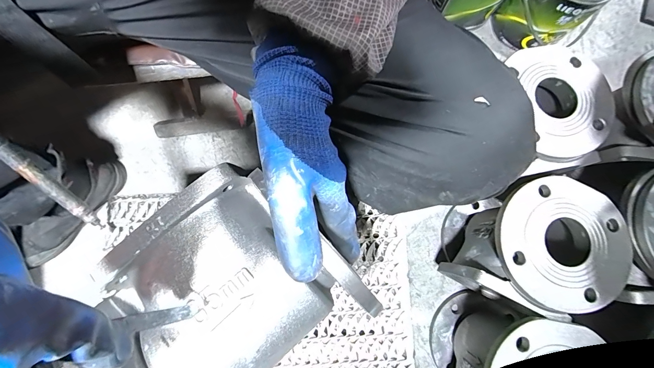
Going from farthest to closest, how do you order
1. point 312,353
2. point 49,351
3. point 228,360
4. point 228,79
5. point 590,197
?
1. point 590,197
2. point 312,353
3. point 228,79
4. point 228,360
5. point 49,351

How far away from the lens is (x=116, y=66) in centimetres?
39.8

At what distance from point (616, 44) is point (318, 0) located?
0.831 metres

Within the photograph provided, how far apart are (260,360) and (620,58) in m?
0.926

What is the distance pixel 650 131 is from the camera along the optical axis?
41.4cm

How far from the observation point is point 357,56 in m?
0.179

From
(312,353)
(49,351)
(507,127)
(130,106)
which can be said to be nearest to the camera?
(49,351)

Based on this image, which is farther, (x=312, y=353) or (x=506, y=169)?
(x=312, y=353)

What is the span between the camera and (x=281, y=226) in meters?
0.184

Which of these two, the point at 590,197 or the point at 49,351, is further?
the point at 590,197

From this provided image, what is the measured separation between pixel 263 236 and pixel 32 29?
0.278 meters

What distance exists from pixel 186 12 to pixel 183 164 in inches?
15.56

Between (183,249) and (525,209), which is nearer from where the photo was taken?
(183,249)

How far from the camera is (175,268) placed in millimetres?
234

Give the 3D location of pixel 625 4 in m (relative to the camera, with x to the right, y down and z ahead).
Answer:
(0.683, -0.409, 0.673)

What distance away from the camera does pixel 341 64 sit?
0.186 meters

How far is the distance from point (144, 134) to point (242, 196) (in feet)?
1.560

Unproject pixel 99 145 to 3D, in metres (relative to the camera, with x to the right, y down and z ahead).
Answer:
(-0.479, -0.082, 0.620)

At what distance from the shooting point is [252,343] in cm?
22.9

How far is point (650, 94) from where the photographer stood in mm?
413

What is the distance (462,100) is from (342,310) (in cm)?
28.8

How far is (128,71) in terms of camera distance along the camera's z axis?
0.404 m

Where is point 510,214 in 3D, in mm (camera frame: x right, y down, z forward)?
(248, 41, 398)
